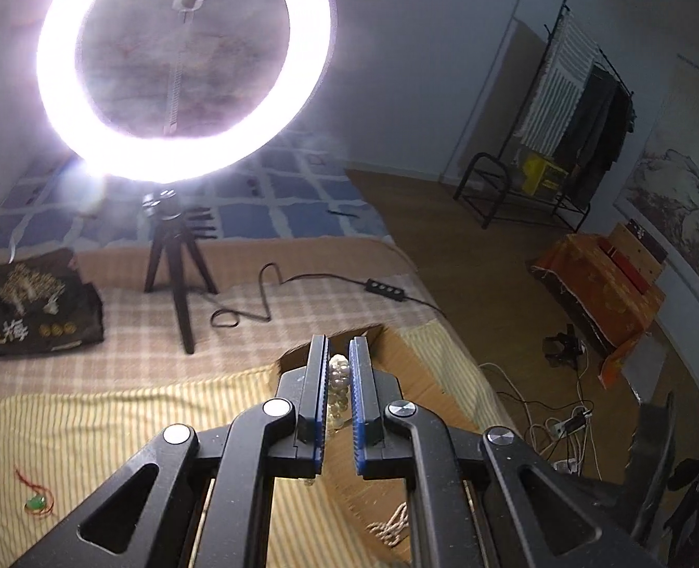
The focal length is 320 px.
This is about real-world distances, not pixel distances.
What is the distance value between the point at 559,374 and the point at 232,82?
1.347 meters

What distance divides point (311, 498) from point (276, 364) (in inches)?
6.06

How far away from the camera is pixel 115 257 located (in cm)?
41.9

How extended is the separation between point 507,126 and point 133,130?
2.417m

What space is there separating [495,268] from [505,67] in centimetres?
137.3

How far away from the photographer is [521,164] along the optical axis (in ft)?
6.164

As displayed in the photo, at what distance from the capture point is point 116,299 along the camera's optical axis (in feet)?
1.222

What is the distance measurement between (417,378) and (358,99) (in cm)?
156.8

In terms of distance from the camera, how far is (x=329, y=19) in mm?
202

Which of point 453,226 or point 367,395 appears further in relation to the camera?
point 453,226

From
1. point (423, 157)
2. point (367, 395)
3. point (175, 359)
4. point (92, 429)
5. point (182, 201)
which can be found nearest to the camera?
point (367, 395)

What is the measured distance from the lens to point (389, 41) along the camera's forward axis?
1298 mm

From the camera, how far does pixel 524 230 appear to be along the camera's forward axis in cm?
198.2

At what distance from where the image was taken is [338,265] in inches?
22.88

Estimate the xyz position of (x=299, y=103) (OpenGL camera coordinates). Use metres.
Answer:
(-0.044, 0.163, -0.255)

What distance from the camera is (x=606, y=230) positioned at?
232.2 centimetres

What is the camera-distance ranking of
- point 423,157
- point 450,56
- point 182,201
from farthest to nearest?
point 423,157
point 450,56
point 182,201

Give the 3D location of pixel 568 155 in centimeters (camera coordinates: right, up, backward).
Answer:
(156.5, 86.9, -174.1)

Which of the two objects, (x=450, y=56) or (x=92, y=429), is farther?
(x=450, y=56)

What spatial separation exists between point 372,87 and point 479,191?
1197mm

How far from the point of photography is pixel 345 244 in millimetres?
639

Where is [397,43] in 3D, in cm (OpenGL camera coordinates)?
(26.7, 124.4, -131.3)
